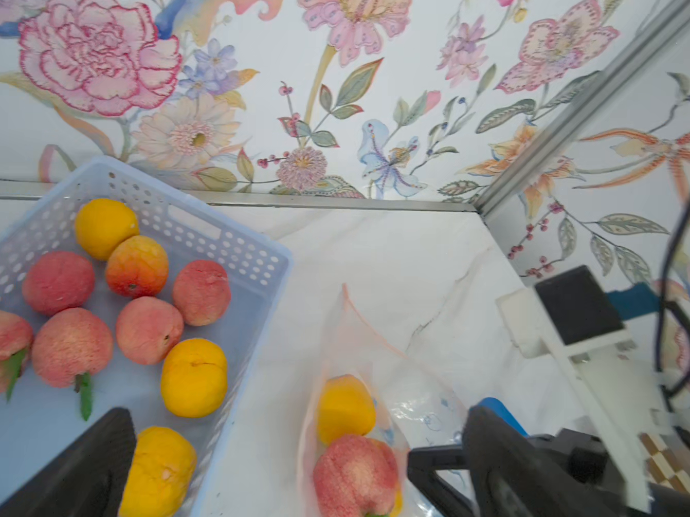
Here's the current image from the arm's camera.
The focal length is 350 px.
| the red peach at pixel (x=148, y=322) aperture needed | 0.057 metres |
| depth order the red peach at pixel (x=148, y=322) vs the green leaf at pixel (x=502, y=114) - farther | the green leaf |
